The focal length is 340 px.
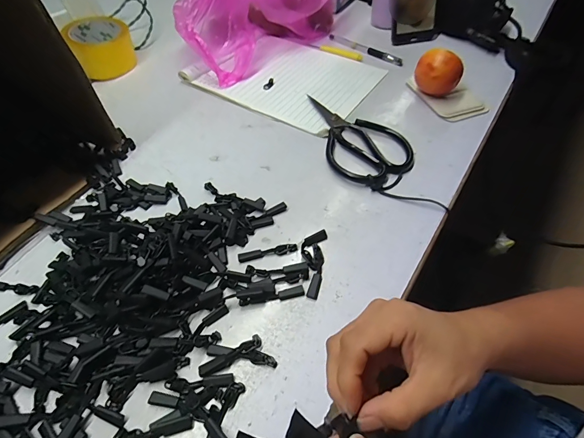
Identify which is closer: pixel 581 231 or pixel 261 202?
pixel 261 202

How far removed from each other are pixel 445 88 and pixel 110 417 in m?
0.51

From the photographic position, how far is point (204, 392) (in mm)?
264

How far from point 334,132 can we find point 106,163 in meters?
0.29

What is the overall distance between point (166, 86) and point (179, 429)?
1.570 ft

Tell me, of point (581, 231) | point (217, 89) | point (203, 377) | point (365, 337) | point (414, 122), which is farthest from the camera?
point (581, 231)

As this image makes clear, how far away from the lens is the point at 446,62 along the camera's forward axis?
427 mm

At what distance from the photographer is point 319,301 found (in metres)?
0.31

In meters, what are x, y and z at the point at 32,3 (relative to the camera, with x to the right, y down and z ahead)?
(-0.232, -0.193, 0.292)

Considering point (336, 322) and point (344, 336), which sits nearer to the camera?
point (344, 336)

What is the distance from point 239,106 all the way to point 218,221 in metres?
0.22

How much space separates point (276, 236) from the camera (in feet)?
1.16

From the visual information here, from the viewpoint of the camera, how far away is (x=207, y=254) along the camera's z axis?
1.082 ft

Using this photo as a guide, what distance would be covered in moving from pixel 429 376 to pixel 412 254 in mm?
145

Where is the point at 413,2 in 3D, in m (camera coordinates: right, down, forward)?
(0.196, -0.350, 0.542)

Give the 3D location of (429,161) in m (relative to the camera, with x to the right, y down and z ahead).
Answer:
(0.164, -0.069, 0.407)

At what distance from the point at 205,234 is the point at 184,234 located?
0.075ft

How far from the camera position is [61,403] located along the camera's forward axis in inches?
10.30

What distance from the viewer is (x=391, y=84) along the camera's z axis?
0.51 metres

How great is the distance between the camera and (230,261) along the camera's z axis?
337 millimetres

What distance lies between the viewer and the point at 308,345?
28.7 centimetres

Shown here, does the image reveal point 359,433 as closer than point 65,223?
Yes

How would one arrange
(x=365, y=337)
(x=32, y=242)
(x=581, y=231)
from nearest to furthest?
(x=365, y=337)
(x=32, y=242)
(x=581, y=231)
